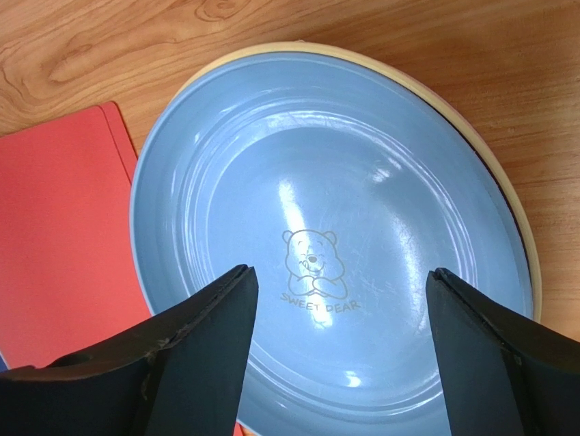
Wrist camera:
Which is nearest the camera out of the spot at pixel (x=197, y=83) and the spot at pixel (x=143, y=338)? Use a full sentence. Between the spot at pixel (x=197, y=83) and the spot at pixel (x=143, y=338), the one more in the foreground is the spot at pixel (x=143, y=338).
Does this frame include the blue plate? yes
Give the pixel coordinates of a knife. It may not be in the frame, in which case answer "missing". missing
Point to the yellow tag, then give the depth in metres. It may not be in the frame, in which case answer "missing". missing
Is the spot at pixel (x=135, y=11) set back farther from the camera than the spot at pixel (x=12, y=337)? no
